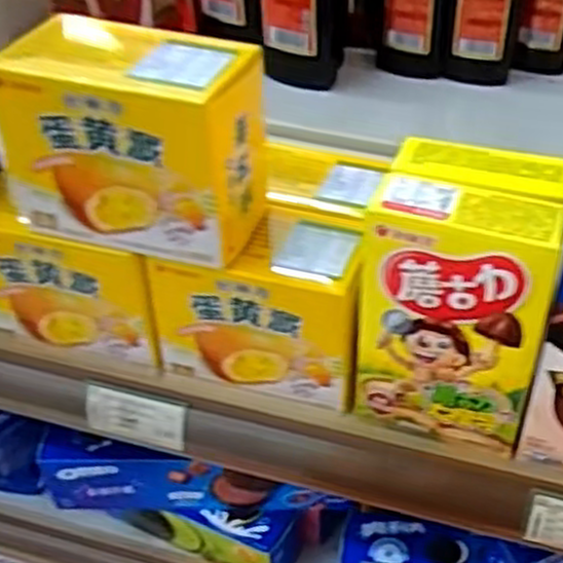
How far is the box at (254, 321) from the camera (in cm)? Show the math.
Opposite edges: (150, 305), (357, 305)
True span ≈ 11.3 cm
Span in pixels = 357 − 150 = 207 px
Focal length ≈ 810 px
Distance = focal length × true span ÷ span in pixels = 810 × 11.3 ÷ 207 = 44.2 cm
